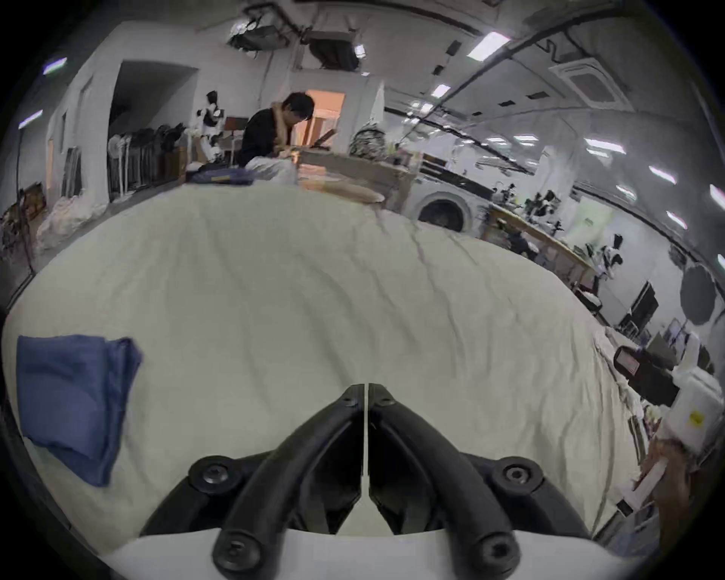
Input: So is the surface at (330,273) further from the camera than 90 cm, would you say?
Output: nope
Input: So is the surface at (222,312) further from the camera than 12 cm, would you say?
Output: yep
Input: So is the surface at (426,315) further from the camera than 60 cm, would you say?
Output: nope
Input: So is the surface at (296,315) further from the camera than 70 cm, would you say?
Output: nope
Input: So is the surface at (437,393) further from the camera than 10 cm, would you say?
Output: yep
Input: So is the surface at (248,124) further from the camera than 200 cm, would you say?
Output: nope
